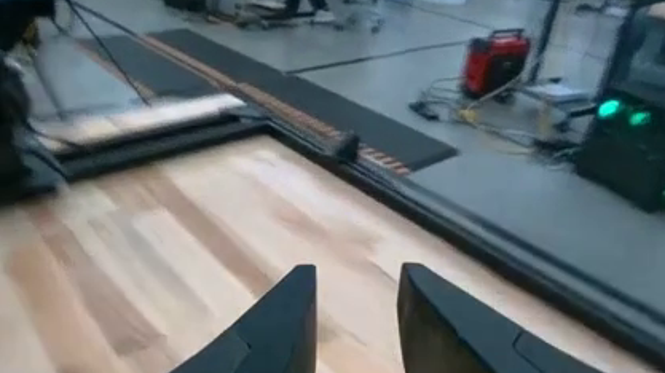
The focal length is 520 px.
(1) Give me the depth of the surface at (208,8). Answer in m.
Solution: 5.31
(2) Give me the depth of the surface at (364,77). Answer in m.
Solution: 4.07
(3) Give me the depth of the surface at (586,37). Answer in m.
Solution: 4.35
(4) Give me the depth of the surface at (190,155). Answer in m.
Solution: 0.73
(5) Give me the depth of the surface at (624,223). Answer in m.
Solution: 2.47
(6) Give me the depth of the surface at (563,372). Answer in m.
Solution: 0.06
